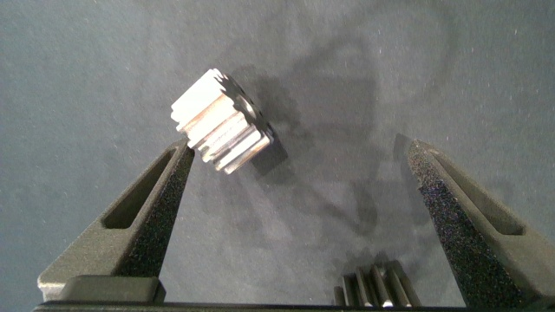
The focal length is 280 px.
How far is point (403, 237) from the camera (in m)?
0.160
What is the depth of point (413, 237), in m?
0.160
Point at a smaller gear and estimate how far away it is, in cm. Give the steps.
Pixel: (224, 121)
Edge pixels: (191, 85), (248, 160)
Apparent size = sqrt((248 - 191)^2 + (160 - 85)^2) = 94 px
Actual size: about 3.9 cm
Depth = focal length * actual size / apparent size = 280 * 3.9 / 94 = 11.6 cm
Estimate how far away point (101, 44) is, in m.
0.149
